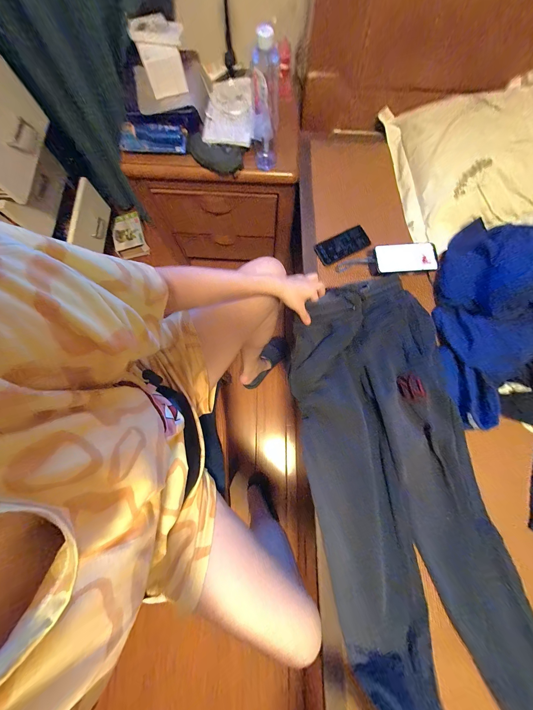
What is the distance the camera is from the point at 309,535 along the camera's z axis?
2.364 ft

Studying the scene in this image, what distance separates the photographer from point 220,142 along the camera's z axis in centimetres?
62.6

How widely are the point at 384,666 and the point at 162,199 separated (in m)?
1.263

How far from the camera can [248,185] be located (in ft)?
2.264

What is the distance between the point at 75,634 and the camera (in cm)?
16.7

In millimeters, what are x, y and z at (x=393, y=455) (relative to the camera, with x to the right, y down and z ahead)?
(309, 244, 554)

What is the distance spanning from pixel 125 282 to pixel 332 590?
2.410 feet

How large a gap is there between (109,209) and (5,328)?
126.6 cm

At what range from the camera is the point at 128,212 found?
3.675ft

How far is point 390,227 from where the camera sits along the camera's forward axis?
0.898 m

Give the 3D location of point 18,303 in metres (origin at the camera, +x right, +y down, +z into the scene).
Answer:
(-0.150, -0.031, 0.138)

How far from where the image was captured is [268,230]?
87.3 cm

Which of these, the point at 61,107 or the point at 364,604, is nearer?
the point at 364,604

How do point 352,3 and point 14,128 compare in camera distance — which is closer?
point 352,3

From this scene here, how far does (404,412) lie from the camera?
53.5cm

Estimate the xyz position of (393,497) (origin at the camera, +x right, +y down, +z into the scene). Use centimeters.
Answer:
(30.3, 33.9, 54.4)

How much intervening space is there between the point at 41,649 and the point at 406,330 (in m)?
0.709

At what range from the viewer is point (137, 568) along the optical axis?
232 mm

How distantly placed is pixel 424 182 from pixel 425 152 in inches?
3.07

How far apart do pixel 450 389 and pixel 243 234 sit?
33.38 inches

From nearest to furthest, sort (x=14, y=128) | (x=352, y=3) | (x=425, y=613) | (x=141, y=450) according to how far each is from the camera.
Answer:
1. (x=141, y=450)
2. (x=425, y=613)
3. (x=352, y=3)
4. (x=14, y=128)

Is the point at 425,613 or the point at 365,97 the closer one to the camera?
the point at 425,613

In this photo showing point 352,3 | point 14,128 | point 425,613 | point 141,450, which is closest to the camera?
point 141,450
